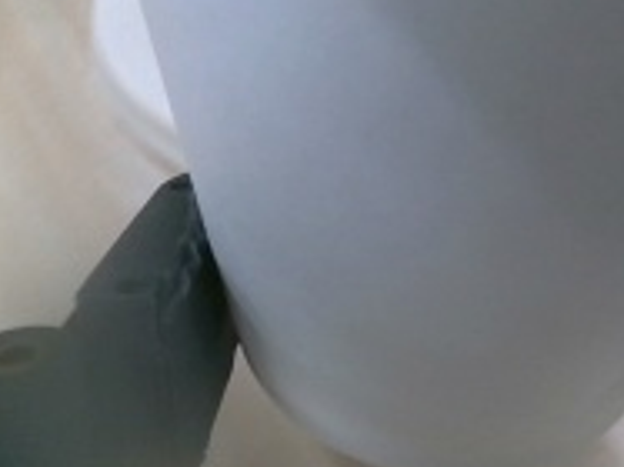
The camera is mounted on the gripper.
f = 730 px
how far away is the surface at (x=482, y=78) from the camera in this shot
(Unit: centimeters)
around 4.3 cm
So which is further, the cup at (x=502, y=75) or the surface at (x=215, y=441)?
the surface at (x=215, y=441)
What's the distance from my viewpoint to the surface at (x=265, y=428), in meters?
around 0.122 m
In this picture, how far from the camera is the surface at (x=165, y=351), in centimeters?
around 7.3 cm
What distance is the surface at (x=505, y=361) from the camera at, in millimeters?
around 67 mm
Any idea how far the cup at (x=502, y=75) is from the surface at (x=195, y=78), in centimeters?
around 2.4 cm
